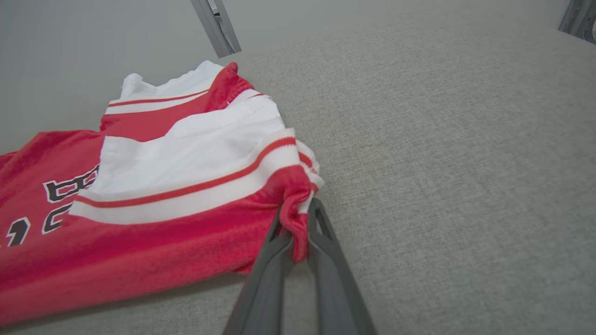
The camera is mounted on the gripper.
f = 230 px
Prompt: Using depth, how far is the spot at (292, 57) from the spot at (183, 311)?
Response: about 25.5 centimeters

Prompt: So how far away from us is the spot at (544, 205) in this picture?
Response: about 10.1 centimeters

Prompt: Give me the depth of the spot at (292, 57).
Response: about 26.4 centimeters

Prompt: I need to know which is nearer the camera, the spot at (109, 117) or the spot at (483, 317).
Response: the spot at (483, 317)

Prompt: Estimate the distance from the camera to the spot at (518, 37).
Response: about 20.1 centimeters

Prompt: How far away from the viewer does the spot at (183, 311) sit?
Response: about 10.9 centimeters

